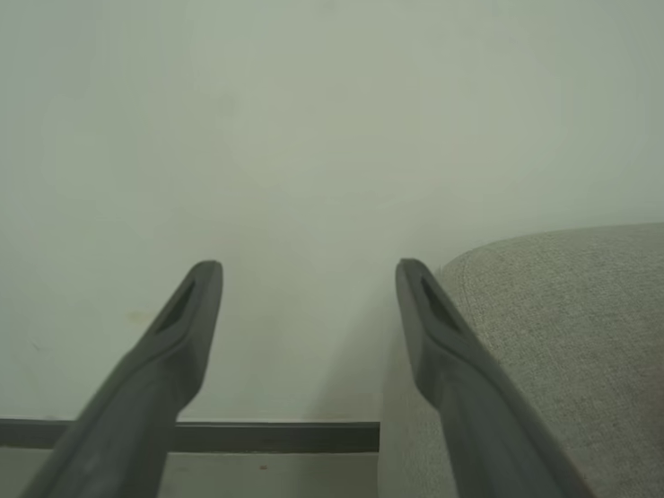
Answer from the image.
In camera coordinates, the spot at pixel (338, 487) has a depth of 18.3 inches.
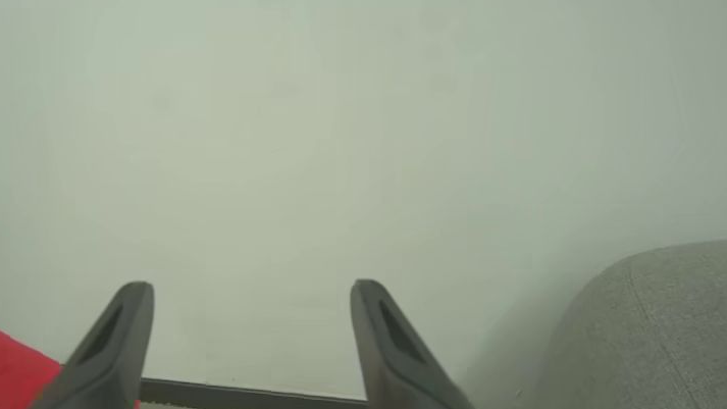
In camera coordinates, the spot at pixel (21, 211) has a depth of 21.8 inches.
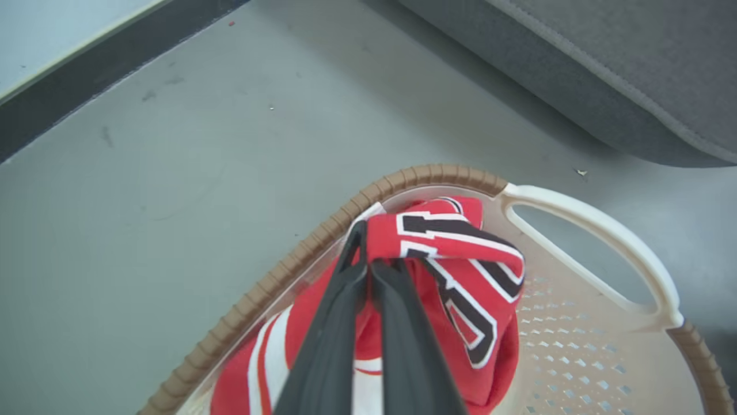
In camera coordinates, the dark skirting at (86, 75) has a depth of 10.9 inches.
